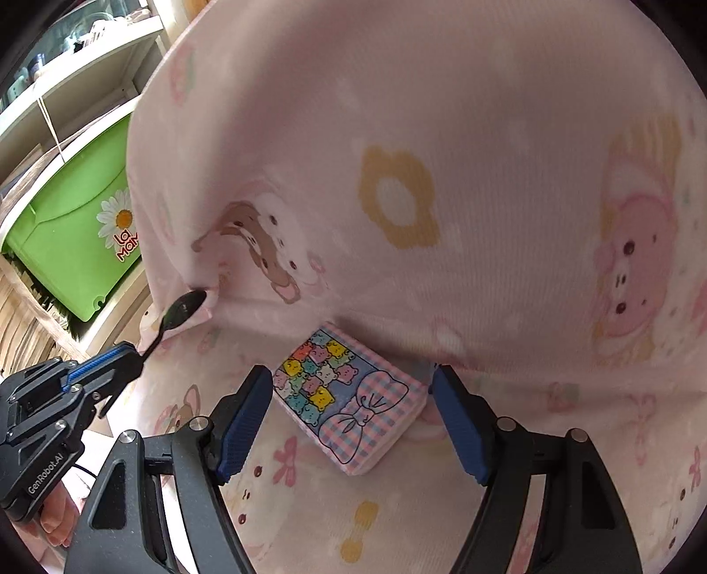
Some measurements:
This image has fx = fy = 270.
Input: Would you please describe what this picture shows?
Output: A gripper's two fingers are positioned around a small decorated item in front of a pink cloth with cartoon prints, with a green bin on a shelf and another gripper holding a dark spoon-like object at the left.
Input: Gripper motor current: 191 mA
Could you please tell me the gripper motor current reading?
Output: 191 mA
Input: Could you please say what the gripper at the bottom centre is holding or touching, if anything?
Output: A small, colourful, padded-looking item
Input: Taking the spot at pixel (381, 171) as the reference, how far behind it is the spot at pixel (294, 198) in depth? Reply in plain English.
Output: Depth difference is 1.1 in.
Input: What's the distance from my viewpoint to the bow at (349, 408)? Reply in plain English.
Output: Looks like 4.5 in.
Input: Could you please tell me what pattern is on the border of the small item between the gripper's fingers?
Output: A pink gingham check
